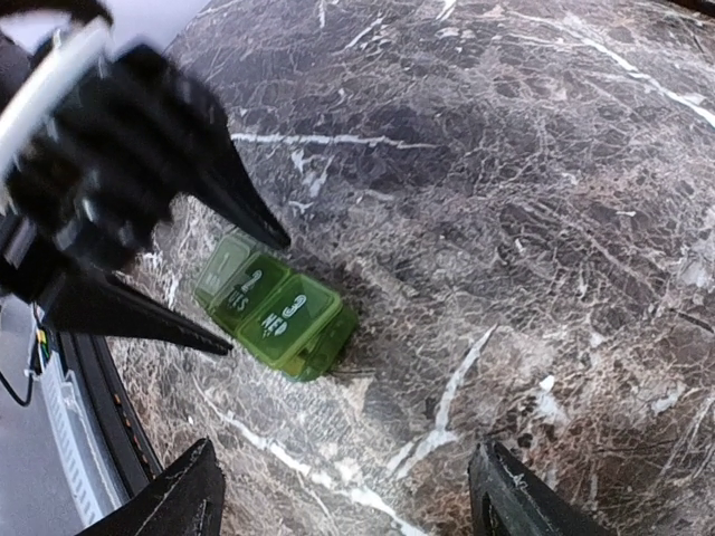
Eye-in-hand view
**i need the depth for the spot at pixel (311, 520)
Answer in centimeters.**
14.5 centimeters from the camera.

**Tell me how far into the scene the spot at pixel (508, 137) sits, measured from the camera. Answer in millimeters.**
Somewhere near 167 millimeters.

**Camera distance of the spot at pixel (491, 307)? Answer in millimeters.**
Roughly 145 millimeters.

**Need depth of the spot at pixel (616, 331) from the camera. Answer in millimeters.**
Around 117 millimeters.

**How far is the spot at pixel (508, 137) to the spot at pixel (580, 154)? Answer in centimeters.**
Estimated: 3.6 centimeters.

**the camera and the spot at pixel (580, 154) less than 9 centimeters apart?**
no

